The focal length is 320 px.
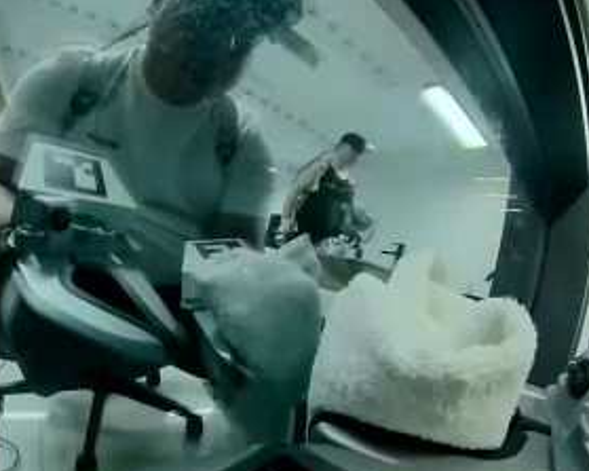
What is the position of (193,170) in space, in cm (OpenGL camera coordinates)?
(-15.5, 10.4, -48.6)

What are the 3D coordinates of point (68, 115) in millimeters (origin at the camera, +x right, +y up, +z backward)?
(-307, 178, -388)

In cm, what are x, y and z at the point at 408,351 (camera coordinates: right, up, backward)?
(3.6, -3.5, -9.1)

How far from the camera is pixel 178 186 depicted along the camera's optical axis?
47.6cm

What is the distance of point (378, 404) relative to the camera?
9.3 centimetres

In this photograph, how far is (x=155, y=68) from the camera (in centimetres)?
39.8

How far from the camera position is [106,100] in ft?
1.32

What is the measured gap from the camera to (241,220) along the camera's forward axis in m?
0.53

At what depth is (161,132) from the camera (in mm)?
448

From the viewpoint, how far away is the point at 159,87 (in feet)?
1.36

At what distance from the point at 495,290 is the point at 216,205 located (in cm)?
52.2

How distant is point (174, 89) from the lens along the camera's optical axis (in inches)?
16.41

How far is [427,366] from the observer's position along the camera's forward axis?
87 millimetres

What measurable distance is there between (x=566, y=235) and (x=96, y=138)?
0.77 m
